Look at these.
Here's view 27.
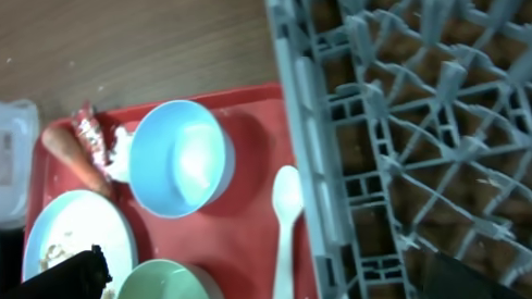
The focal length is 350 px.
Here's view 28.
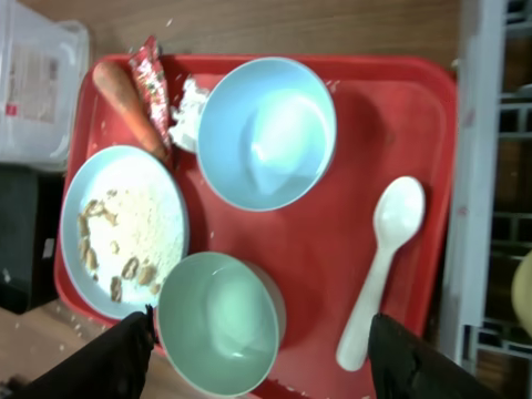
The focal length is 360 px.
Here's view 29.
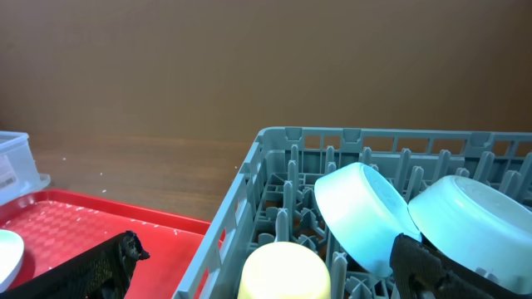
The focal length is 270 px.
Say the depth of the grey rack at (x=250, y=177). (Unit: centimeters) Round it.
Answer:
35cm
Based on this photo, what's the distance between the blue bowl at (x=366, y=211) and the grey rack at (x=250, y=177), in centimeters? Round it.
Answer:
16cm
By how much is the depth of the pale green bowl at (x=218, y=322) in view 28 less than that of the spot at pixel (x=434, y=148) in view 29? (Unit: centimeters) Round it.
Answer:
9cm
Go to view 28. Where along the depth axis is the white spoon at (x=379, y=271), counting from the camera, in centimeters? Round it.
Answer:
27cm
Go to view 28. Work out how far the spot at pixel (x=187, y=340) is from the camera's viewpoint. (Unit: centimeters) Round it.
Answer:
33cm
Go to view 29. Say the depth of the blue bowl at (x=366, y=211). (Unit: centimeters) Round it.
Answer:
24cm
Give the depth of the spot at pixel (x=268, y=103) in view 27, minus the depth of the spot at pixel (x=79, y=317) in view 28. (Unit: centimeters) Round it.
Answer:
-6cm
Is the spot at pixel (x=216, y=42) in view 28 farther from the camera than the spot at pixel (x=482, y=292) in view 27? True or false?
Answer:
true
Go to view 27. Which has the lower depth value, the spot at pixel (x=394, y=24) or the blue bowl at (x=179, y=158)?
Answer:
the spot at pixel (x=394, y=24)
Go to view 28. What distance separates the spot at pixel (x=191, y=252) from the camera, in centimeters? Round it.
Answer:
36cm
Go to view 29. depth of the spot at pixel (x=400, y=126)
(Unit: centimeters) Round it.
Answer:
57cm
